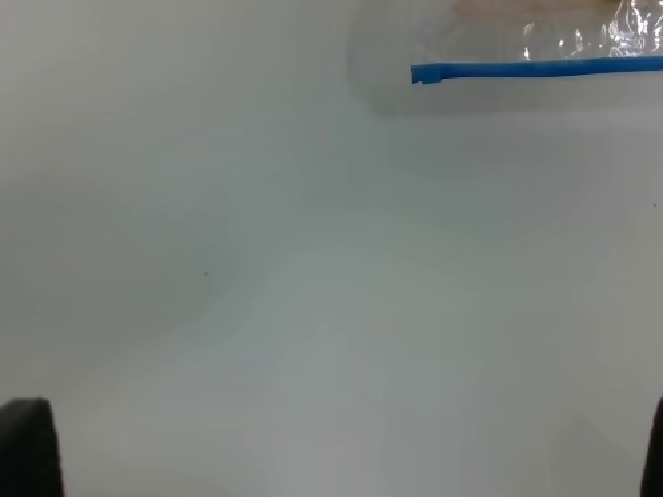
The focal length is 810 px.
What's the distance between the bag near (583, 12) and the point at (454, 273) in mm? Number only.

147

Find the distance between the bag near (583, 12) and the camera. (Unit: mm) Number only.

408

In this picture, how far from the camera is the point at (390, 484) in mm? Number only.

368

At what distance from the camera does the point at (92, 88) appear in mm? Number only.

405

